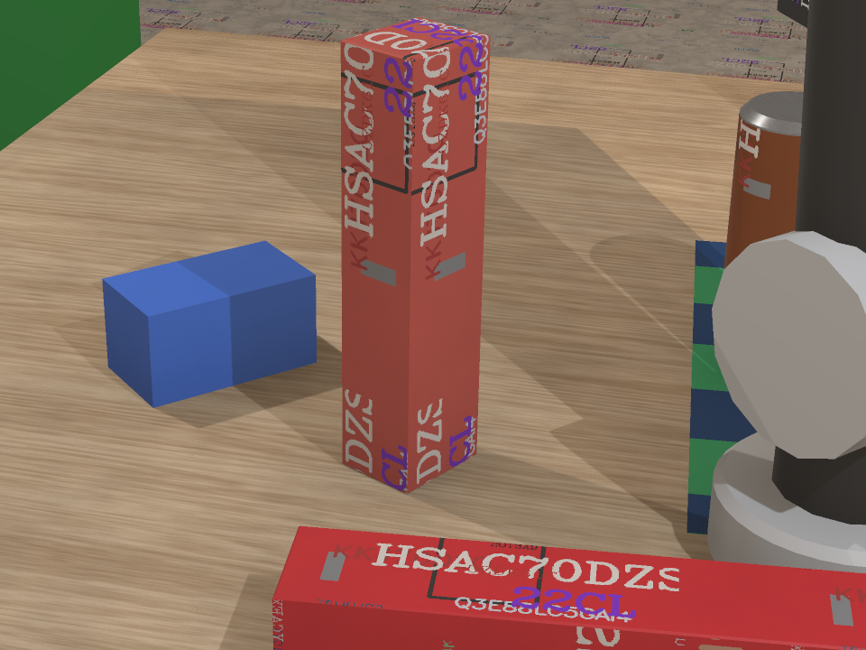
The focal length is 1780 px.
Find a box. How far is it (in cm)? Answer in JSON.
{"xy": [412, 247], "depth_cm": 70.8}
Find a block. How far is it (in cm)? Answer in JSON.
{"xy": [209, 322], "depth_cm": 82.3}
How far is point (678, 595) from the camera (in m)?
0.628
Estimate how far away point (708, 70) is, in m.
3.368
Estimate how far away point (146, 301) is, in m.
0.817
